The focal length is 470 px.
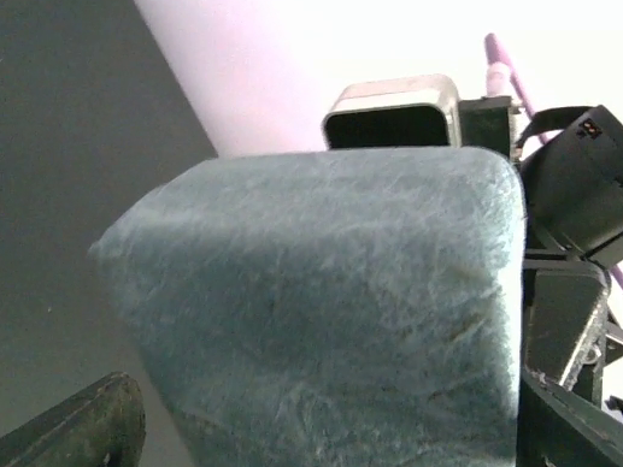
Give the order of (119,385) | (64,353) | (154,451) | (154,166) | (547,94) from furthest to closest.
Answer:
(547,94) → (154,166) → (154,451) → (64,353) → (119,385)

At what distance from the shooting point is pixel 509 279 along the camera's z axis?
0.065m

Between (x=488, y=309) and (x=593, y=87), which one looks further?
(x=593, y=87)

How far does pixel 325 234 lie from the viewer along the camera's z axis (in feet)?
0.229

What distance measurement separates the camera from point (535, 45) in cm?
59.1

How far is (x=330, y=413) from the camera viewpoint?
8.3 centimetres

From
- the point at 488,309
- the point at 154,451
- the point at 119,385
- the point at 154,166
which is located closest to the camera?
the point at 488,309

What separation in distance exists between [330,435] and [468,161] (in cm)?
5.4

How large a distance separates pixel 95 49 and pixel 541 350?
1.889 feet

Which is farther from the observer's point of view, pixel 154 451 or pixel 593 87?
pixel 593 87

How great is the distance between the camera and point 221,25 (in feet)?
2.387

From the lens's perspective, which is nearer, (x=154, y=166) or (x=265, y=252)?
(x=265, y=252)

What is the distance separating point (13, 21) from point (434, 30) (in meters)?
0.499

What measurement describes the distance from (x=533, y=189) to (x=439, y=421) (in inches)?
6.94

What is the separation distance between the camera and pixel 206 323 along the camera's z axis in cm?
8.0

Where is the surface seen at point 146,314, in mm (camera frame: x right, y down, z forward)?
(-29, 14, 82)

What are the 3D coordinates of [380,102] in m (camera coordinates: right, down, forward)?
(0.022, -0.042, 0.152)

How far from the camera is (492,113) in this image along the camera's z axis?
148mm

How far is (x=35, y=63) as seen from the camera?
45.4 centimetres

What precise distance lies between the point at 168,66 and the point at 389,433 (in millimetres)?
692

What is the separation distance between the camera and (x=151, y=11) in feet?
2.475

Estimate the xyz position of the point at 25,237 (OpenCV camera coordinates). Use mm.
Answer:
(-220, 3, 366)

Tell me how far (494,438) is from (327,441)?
0.096 feet
